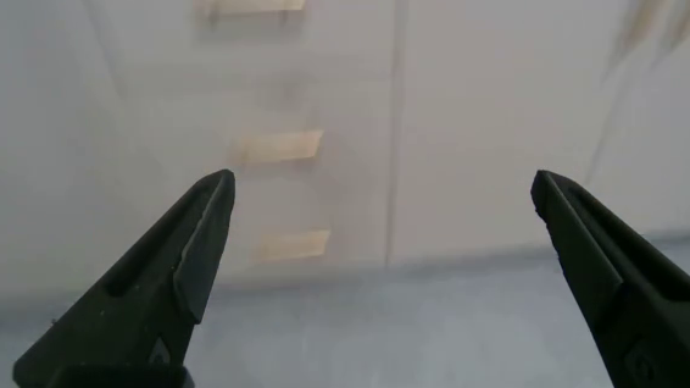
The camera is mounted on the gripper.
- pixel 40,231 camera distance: 72.8 cm
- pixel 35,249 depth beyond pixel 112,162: 10.3 cm
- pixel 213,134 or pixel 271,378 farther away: pixel 271,378
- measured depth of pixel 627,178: 83.3 cm
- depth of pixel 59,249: 76.0 cm
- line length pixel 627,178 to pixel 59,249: 115.8 cm
